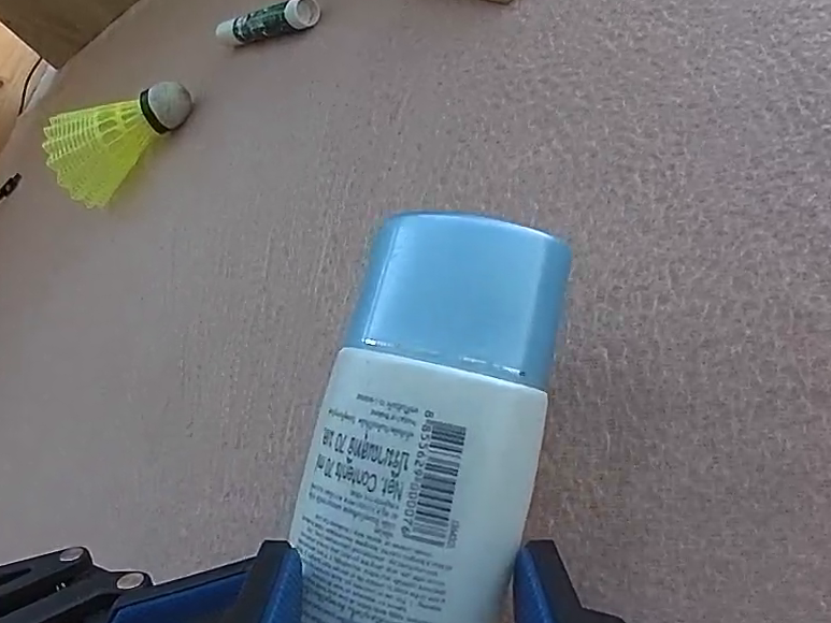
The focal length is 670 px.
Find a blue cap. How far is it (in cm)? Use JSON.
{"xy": [469, 294], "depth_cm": 11.7}
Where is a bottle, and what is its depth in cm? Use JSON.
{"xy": [421, 464], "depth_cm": 11.4}
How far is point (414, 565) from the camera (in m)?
0.113
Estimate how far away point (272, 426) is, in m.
0.208
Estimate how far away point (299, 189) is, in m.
0.237
